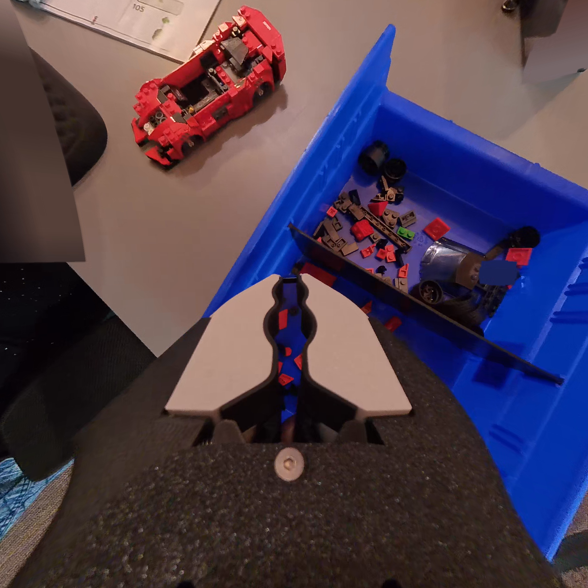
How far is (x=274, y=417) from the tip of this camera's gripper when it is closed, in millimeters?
136

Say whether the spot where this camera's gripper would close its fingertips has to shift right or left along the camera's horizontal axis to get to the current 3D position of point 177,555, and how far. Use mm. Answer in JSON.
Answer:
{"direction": "left", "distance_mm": 17}

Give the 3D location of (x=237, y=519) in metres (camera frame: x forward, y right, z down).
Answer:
(0.043, -0.010, 0.039)

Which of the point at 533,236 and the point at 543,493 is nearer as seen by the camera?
the point at 543,493

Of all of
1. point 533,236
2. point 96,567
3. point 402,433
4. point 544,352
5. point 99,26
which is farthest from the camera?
point 99,26

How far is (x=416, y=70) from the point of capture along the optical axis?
0.849 feet

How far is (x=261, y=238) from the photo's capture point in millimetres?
148

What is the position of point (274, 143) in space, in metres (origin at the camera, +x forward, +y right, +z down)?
(0.257, -0.020, -0.156)

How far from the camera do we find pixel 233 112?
0.814ft

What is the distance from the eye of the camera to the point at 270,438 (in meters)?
0.205

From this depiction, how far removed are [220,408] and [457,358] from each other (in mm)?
238

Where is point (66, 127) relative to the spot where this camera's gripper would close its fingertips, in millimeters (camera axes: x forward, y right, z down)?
(99, -223, -155)

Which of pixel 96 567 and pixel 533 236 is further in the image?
pixel 533 236

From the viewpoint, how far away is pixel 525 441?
0.151m

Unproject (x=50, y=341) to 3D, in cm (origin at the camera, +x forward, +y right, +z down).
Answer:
(27.7, -27.3, 5.4)

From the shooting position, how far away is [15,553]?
0.884 m

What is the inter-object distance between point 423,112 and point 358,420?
0.799 ft

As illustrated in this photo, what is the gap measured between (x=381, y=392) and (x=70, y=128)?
0.356 meters

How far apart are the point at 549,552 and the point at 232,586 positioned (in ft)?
0.578

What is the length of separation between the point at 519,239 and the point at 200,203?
0.307 meters

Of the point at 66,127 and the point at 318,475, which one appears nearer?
the point at 318,475

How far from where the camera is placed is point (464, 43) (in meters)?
0.260

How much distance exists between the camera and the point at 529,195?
8.02 inches

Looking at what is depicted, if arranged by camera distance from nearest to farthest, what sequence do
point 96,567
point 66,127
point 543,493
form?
point 96,567 → point 543,493 → point 66,127

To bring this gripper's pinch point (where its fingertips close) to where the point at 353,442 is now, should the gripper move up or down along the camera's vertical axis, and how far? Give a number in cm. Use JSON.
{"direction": "down", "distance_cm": 4.3}

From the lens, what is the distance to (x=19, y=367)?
271mm
